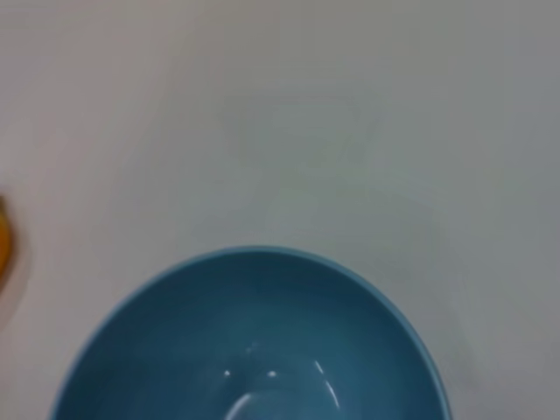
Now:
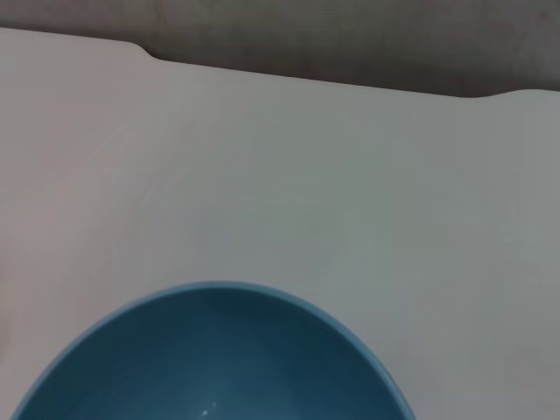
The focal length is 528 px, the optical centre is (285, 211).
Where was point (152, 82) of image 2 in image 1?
out of view
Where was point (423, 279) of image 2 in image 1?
[496, 150]
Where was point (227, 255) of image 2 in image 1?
[273, 144]
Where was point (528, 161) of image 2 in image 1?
out of view
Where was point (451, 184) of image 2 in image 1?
[522, 37]
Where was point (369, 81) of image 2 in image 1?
out of view
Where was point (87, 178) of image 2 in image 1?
[110, 73]
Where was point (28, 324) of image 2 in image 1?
[76, 232]
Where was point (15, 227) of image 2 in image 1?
[44, 132]
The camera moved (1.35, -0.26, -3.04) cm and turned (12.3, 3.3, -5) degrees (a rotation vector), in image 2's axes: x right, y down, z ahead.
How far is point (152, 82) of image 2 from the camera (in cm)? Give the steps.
Same point in image 1: out of view, so can't triangulate
Depth by eye ≈ 52.6 cm
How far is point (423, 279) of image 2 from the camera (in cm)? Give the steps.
Same point in image 1: (496, 150)
Lens distortion: small
With the camera's turn undone = (496, 150) rotated by (-12.3, -3.3, 5) degrees = (461, 281)
Parallax in x = 461 - 423 = 38 px
Pixels from centre = 461 - 285 = 176 px
Depth = (focal length × move right - pixels from centre × move ahead) / parallax = (528 × 1.35 - 176 × (-3.04)) / 38 = (712.8 - (-535.04)) / 38 = 1247.84 / 38 = 32.8 cm
